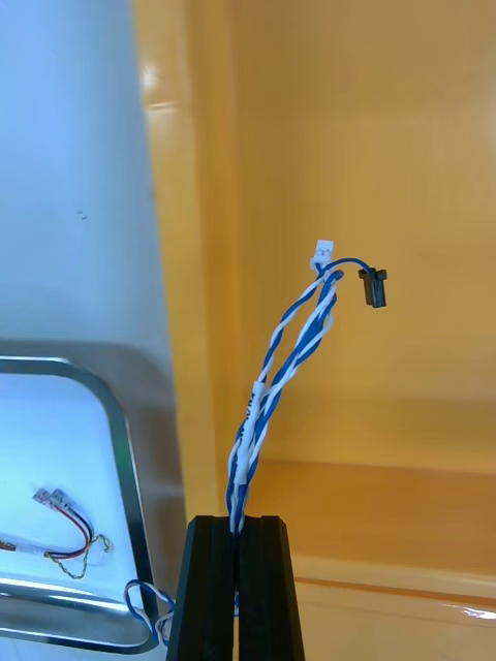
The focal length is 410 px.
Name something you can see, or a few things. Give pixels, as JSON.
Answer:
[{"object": "cable", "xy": [287, 356]}]

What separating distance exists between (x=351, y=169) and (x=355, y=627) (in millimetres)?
236

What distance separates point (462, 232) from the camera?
0.193m

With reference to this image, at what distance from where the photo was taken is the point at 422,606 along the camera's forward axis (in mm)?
199

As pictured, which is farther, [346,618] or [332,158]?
[346,618]

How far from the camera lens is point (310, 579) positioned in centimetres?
20.7

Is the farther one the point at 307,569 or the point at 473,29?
the point at 307,569

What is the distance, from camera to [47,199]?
0.218m

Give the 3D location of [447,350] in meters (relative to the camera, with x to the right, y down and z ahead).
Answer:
(0.111, 0.011, 0.216)

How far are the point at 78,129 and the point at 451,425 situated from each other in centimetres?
25.6

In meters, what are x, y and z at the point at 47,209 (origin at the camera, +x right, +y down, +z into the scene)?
(-0.104, -0.066, 0.220)

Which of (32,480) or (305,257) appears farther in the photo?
(32,480)

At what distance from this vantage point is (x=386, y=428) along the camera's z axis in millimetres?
239

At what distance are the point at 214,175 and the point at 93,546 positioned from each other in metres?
0.293

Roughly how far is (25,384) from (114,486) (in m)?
0.093

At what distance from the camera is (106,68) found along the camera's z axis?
0.622 ft

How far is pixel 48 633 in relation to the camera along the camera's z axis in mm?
320

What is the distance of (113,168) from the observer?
20.7 cm
